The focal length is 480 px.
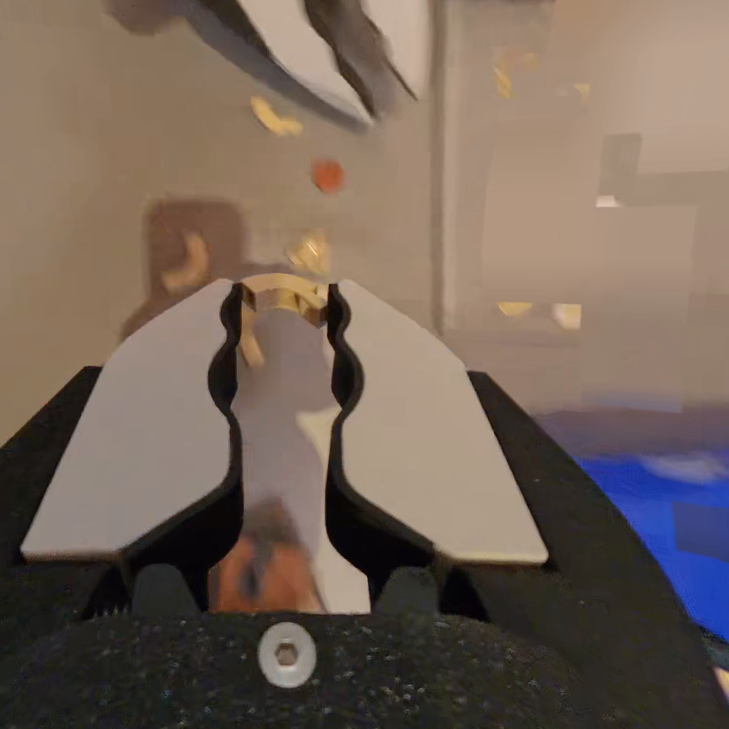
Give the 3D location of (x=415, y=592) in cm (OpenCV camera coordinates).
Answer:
(0.5, 2.7, 6.3)

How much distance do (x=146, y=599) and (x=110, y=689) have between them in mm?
11

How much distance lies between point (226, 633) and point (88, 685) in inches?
0.54

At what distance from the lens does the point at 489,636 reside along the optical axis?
0.057 metres

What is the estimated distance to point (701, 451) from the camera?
30.9 cm

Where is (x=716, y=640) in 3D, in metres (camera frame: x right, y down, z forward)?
(0.129, 0.103, 0.223)

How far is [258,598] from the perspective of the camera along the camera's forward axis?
226 millimetres

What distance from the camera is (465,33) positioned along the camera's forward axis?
25.7 centimetres

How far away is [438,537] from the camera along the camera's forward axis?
0.070 meters

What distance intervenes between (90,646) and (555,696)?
4.7 cm

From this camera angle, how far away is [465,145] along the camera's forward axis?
10.37 inches

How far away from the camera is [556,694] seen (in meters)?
0.054

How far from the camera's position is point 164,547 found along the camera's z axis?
64mm

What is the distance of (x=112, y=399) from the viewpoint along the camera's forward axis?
80 mm

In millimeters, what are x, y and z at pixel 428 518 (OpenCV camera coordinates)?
(8, 21, 72)
